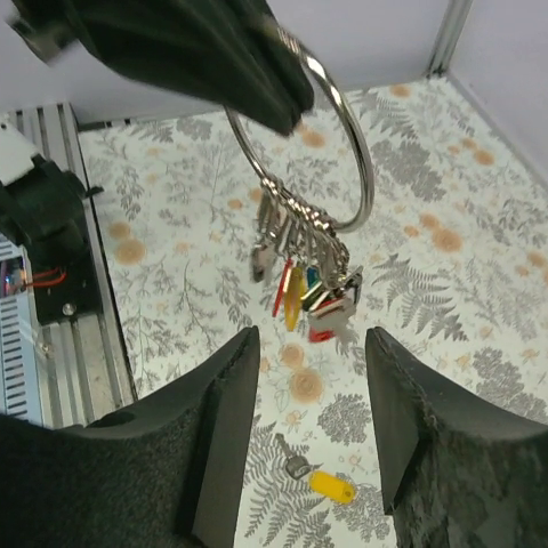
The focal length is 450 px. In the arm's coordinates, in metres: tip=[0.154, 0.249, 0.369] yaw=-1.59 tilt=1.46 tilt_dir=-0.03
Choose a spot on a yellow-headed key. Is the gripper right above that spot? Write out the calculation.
Yellow-headed key: at (325, 484)
Where the gripper would land: (274, 497)
Offset right in the picture ≈ 0.053 m
Offset up in the picture ≈ 0.013 m
Picture right, in the arm's axes = (cos(yaw), sin(yaw)) = (cos(-1.59), sin(-1.59)) = (-0.019, -1.000)
Picture up, in the arm's axes = (-sin(yaw), cos(yaw)) = (1.000, -0.019)
Move = offset right × picture right + offset up × picture up = 0.053 × (-0.019, -1.000) + 0.013 × (1.000, -0.019) = (0.012, -0.053) m
Goal = tip + move = (0.154, 0.249) + (0.012, -0.053) = (0.166, 0.196) m
Distance to move = √(0.012² + (-0.053)²) = 0.054 m
Lined up (within 0.02 m)? 0.054 ≥ 0.02, so no
